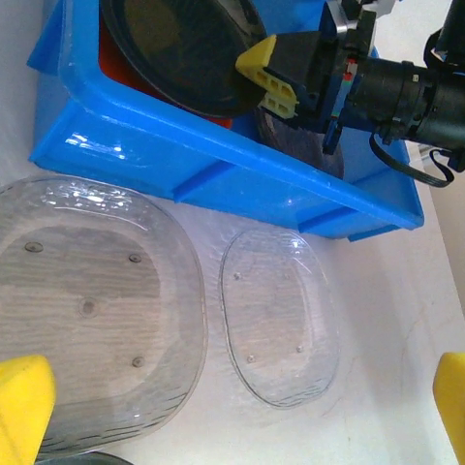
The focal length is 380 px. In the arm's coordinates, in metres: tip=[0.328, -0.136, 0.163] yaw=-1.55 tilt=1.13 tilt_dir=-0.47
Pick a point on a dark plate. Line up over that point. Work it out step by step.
Dark plate: at (183, 44)
Where the gripper would land: (33, 402)
Gap right in the picture ≈ 0.033 m
Gap up in the picture ≈ 0.249 m
Picture right, in the arm's axes = (cos(yaw), sin(yaw)) = (cos(-1.55), sin(-1.55)) = (0.021, -1.000)
Picture up, in the arm's axes = (-sin(yaw), cos(yaw)) = (1.000, 0.021)
Move = gap right · picture right + gap up · picture up = 0.033 · (0.021, -1.000) + 0.249 · (1.000, 0.021) = (0.250, -0.028) m
Target = tip + move = (0.328, -0.136) + (0.250, -0.028) = (0.578, -0.164) m
Length of the move = √(0.250² + (-0.028)²) = 0.252 m
Already lined up (within 0.02 m)? 0.252 ≥ 0.02, so no
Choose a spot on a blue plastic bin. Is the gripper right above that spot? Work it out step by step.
Blue plastic bin: at (102, 130)
Where the gripper would land: (33, 402)
Gap right in the picture ≈ -0.019 m, after correcting for the viewing angle (in raw pixels, the point is right of the landing spot)
Gap up in the picture ≈ 0.119 m
Picture right, in the arm's axes = (cos(yaw), sin(yaw)) = (cos(-1.55), sin(-1.55)) = (0.021, -1.000)
Picture up, in the arm's axes = (-sin(yaw), cos(yaw)) = (1.000, 0.021)
Move = gap right · picture right + gap up · picture up = -0.019 · (0.021, -1.000) + 0.119 · (1.000, 0.021) = (0.119, 0.021) m
Target = tip + move = (0.328, -0.136) + (0.119, 0.021) = (0.447, -0.115) m
Length of the move = √(0.119² + 0.021²) = 0.121 m
Lined up (within 0.02 m)? 0.121 ≥ 0.02, so no
